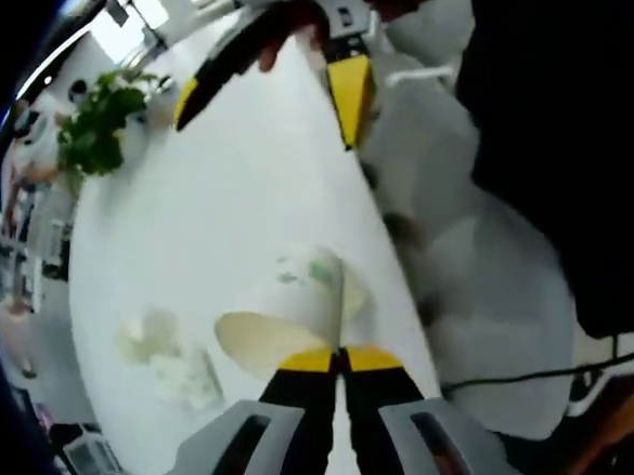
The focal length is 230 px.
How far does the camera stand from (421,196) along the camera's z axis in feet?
0.894

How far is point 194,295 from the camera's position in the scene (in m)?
0.344

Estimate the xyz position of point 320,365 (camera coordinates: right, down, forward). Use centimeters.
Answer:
(0.1, 5.1, 8.3)

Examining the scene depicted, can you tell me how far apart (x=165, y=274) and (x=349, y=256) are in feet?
1.141

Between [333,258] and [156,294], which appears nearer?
[333,258]

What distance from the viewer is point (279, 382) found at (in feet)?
0.234

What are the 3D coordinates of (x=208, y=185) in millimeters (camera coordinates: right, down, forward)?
(-209, -100, 400)

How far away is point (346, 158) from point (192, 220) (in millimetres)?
296

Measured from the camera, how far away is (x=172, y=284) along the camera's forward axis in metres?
0.362

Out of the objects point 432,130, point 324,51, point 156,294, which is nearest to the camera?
point 324,51

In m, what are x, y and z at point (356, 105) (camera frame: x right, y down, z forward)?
(0.016, -0.060, 0.091)

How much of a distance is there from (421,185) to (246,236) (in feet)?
0.862

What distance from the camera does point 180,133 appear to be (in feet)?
1.600

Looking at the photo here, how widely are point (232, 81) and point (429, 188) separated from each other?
59.0 centimetres

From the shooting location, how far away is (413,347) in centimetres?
25.4

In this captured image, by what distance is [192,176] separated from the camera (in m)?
0.421

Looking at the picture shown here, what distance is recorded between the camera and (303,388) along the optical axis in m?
0.067

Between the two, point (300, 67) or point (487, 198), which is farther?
point (300, 67)

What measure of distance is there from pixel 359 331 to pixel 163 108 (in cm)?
73.3

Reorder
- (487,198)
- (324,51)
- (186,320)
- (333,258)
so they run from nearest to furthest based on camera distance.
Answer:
1. (324,51)
2. (333,258)
3. (487,198)
4. (186,320)

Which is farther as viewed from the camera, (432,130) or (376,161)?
(376,161)

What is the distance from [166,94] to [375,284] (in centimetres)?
74.3

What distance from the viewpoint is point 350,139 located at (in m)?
0.096
